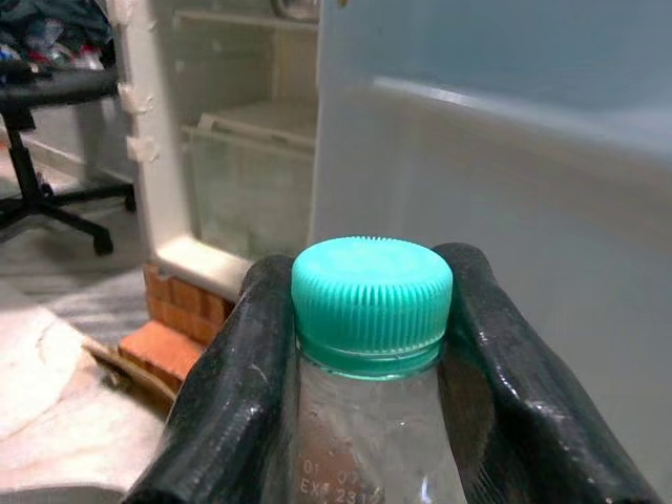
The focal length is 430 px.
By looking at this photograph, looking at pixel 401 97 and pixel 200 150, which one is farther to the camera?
pixel 200 150

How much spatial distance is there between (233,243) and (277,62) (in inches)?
15.68

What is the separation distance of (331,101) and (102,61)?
42.40 inches

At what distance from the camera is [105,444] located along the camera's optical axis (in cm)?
73.5

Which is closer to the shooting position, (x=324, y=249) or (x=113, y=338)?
(x=324, y=249)

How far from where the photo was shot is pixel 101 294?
1.073m

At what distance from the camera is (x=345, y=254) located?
0.080 metres

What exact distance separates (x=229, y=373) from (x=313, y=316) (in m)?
0.018

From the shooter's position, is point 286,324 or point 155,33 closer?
point 286,324

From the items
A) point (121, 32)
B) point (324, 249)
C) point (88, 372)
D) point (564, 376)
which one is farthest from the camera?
point (88, 372)

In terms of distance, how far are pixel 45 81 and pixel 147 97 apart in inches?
20.90

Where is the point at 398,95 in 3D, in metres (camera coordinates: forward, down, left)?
(0.295, -0.107, -0.045)

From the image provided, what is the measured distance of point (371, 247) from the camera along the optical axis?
0.270 ft

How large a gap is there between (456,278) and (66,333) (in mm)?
1089

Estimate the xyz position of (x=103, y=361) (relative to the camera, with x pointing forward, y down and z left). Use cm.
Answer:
(84.0, 22.6, 45.9)

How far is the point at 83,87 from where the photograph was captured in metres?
1.055

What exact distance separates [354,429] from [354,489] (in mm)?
17

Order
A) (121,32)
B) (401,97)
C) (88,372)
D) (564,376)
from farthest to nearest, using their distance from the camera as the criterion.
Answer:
1. (88,372)
2. (121,32)
3. (401,97)
4. (564,376)

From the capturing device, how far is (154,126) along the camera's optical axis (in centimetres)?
71.1

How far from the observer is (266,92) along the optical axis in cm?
90.7

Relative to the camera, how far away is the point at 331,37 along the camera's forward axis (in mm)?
330

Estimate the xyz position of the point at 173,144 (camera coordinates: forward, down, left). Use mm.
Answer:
(752, -185, 285)

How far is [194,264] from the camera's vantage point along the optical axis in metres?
0.789
